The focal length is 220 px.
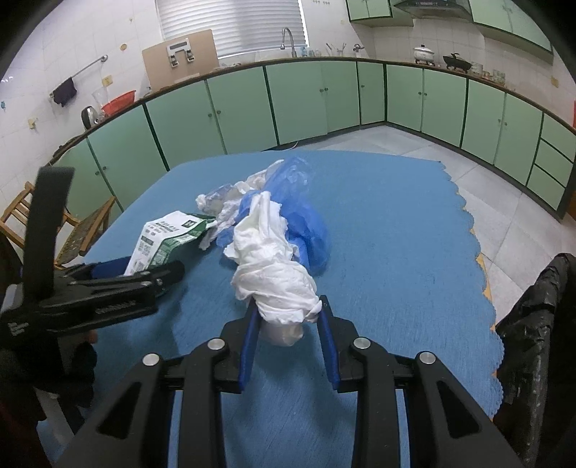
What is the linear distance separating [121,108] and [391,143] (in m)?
2.117

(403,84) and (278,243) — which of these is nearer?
(278,243)

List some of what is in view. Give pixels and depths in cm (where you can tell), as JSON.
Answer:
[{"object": "black-lined trash bin", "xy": [536, 331]}, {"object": "crumpled white tissue wad", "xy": [273, 274], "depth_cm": 11.2}]

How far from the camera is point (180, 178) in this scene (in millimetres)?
384

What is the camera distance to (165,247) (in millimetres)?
170

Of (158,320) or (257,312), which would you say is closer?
(257,312)

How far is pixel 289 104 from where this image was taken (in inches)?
58.37

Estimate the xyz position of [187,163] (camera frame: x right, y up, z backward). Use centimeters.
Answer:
(-23.1, 18.6, -44.3)

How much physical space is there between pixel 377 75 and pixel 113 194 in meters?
2.586

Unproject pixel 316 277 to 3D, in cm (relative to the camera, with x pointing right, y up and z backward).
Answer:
(2.2, -2.6, -17.8)

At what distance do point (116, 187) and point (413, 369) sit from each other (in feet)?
5.596

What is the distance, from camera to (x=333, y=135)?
74.36 inches

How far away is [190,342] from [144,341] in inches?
1.97

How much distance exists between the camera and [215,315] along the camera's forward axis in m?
0.166

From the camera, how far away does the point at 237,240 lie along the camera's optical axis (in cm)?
13.0

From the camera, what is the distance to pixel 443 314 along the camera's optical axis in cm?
13.1

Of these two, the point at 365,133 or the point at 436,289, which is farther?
the point at 365,133

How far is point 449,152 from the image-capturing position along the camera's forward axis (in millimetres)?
1476
